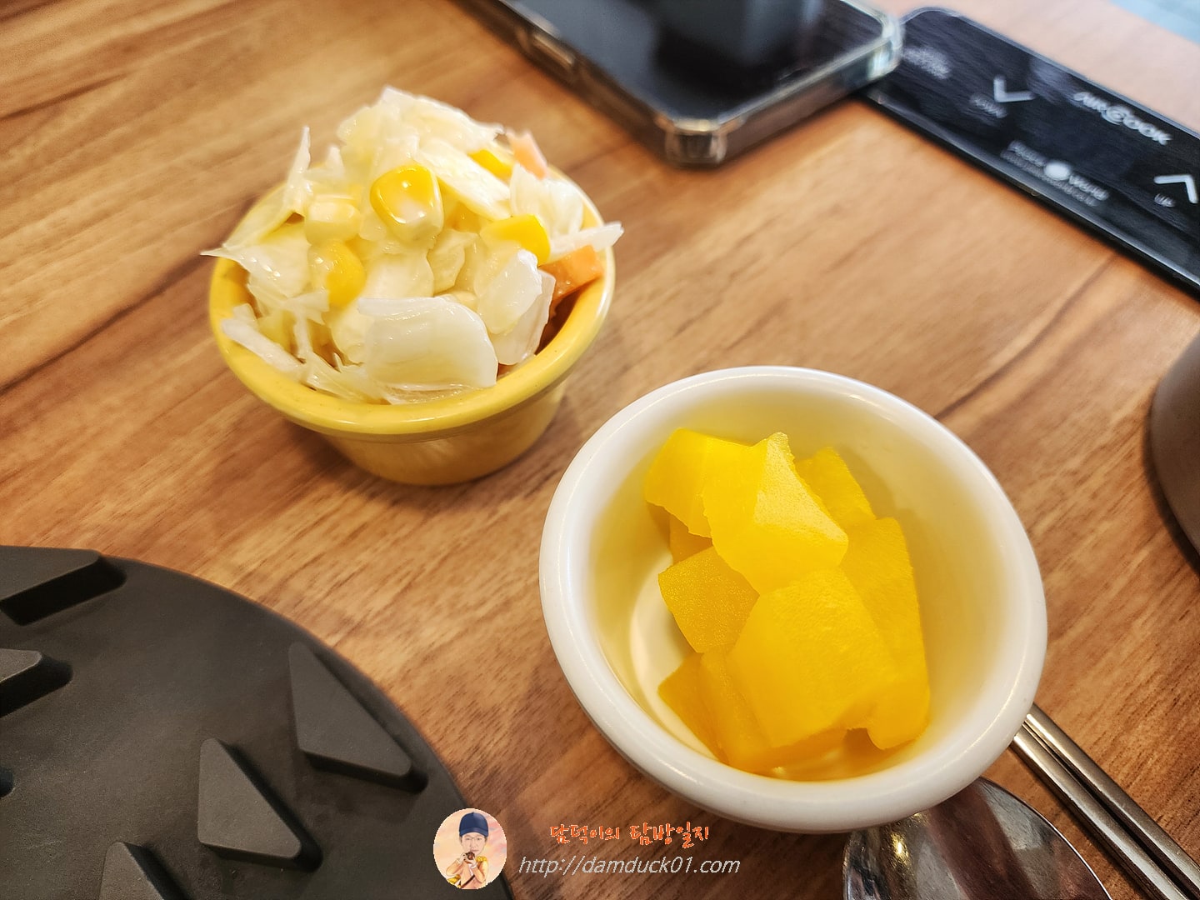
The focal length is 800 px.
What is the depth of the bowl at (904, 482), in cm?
12.1
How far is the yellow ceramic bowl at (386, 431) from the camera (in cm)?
14.9
